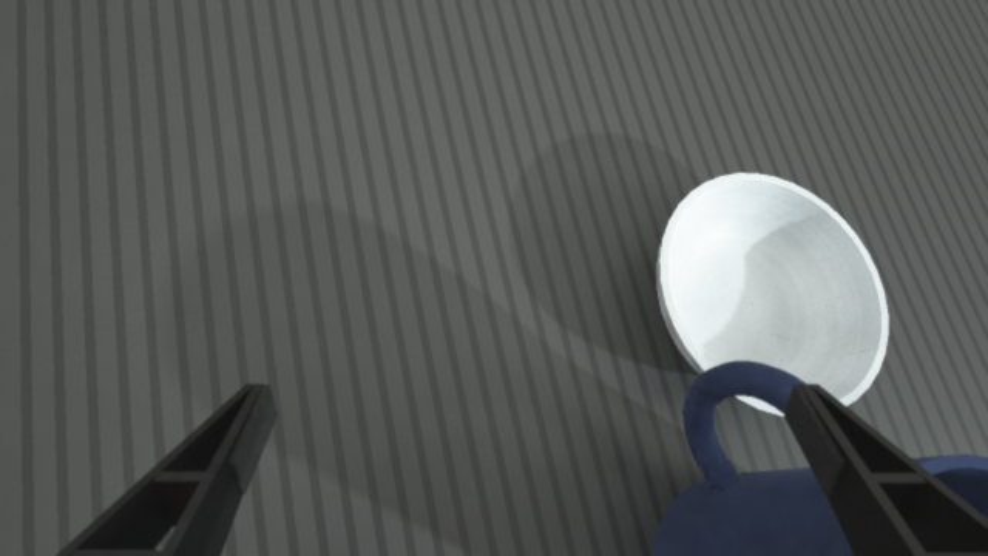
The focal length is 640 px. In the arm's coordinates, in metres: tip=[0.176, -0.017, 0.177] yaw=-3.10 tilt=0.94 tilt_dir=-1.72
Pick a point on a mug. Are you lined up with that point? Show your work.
Mug: at (775, 496)
Going straight down, the gripper lands at: (435, 451)
Offset right in the picture ≈ 0.086 m
Offset up in the picture ≈ -0.015 m
Picture right, in the arm's axes = (cos(yaw), sin(yaw)) = (cos(-3.10), sin(-3.10)) = (-0.999, -0.042)
Picture up, in the arm's axes = (-sin(yaw), cos(yaw)) = (0.042, -0.999)
Move = offset right * picture right + offset up * picture up = 0.086 * (-0.999, -0.042) + (-0.015) * (0.042, -0.999) = (-0.087, 0.011) m
Goal = tip + move = (0.176, -0.017) + (-0.087, 0.011) = (0.089, -0.006) m
Length of the move = sqrt((-0.087)^2 + 0.011^2) = 0.088 m
Lined up (within 0.02 m)? 0.088 >= 0.02, so no
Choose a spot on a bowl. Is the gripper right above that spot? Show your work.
Bowl: at (772, 286)
Going straight down, the gripper lands at: (435, 451)
Offset right in the picture ≈ 0.137 m
Offset up in the picture ≈ 0.068 m
Picture right, in the arm's axes = (cos(yaw), sin(yaw)) = (cos(-3.10), sin(-3.10)) = (-0.999, -0.042)
Picture up, in the arm's axes = (-sin(yaw), cos(yaw)) = (0.042, -0.999)
Move = offset right * picture right + offset up * picture up = 0.137 * (-0.999, -0.042) + 0.068 * (0.042, -0.999) = (-0.134, -0.074) m
Goal = tip + move = (0.176, -0.017) + (-0.134, -0.074) = (0.042, -0.091) m
Length of the move = sqrt((-0.134)^2 + (-0.074)^2) = 0.153 m
Lined up (within 0.02 m)? 0.153 >= 0.02, so no
